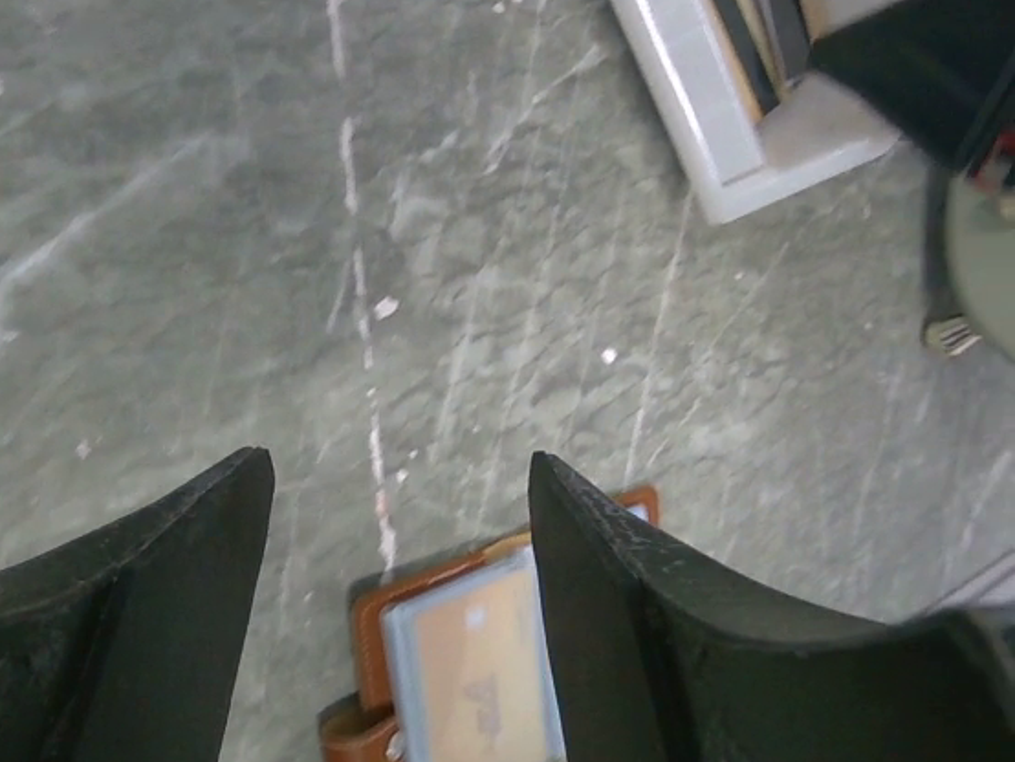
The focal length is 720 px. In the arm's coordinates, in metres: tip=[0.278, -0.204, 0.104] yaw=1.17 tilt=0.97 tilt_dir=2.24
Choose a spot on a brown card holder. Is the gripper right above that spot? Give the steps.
Brown card holder: pixel (361, 740)
Where the gripper would land: (262, 425)
Offset right in the picture ≈ 0.029 m
Offset up in the picture ≈ -0.108 m
Picture right, in the arm's axes = (cos(yaw), sin(yaw)) = (cos(1.17), sin(1.17)) = (0.390, 0.921)
Picture up, in the arm's axes = (-sin(yaw), cos(yaw)) = (-0.921, 0.390)
Move = offset right × picture right + offset up × picture up = 0.029 × (0.390, 0.921) + (-0.108) × (-0.921, 0.390) = (0.111, -0.015) m
New position = tip + move = (0.278, -0.204) + (0.111, -0.015) = (0.389, -0.219) m
Distance to move = √(0.111² + (-0.015)²) = 0.112 m
Lined up (within 0.02 m)? 0.112 ≥ 0.02, so no
